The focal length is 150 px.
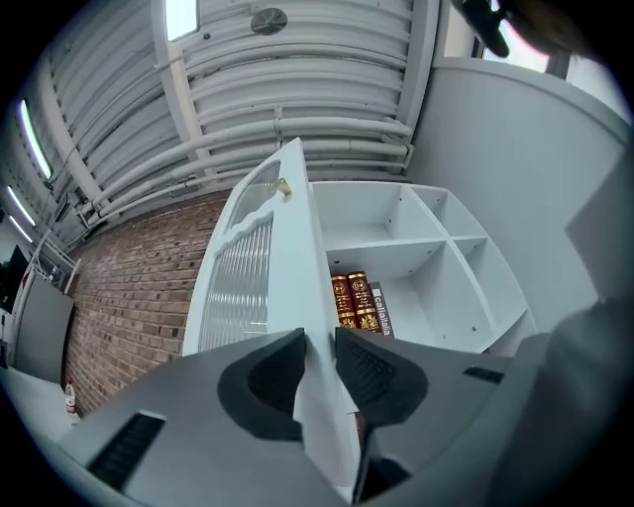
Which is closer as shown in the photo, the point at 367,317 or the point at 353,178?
the point at 367,317

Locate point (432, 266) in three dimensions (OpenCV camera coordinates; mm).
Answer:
(398, 44, 449)

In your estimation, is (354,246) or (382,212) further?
(382,212)

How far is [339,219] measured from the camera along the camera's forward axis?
26.61 inches

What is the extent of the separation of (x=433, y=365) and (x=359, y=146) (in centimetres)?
123.7

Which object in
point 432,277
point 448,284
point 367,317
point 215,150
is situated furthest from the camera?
point 215,150

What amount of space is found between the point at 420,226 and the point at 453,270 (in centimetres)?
20.6

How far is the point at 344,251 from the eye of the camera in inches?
14.18

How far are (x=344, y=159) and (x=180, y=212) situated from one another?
1410 millimetres

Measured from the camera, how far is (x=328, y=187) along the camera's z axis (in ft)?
1.792

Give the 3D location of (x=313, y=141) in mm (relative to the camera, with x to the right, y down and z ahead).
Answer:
(-33, -798, 905)

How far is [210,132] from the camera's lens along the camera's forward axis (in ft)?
3.163

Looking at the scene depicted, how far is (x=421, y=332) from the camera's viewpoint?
44.6cm

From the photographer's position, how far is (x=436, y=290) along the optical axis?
0.434 meters

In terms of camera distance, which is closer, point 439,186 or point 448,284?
point 448,284

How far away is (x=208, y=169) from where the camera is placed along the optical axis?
96.3cm

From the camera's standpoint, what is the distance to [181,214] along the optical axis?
94.7 centimetres

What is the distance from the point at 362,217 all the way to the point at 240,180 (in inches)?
41.13

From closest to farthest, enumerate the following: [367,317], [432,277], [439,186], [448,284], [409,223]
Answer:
[367,317]
[448,284]
[432,277]
[409,223]
[439,186]

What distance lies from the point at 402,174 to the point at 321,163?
0.891 metres

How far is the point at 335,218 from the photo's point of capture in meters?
0.670

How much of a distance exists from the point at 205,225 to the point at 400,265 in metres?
1.127

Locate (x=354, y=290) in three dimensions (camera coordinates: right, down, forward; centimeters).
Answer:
(9.0, 9.1, 36.5)
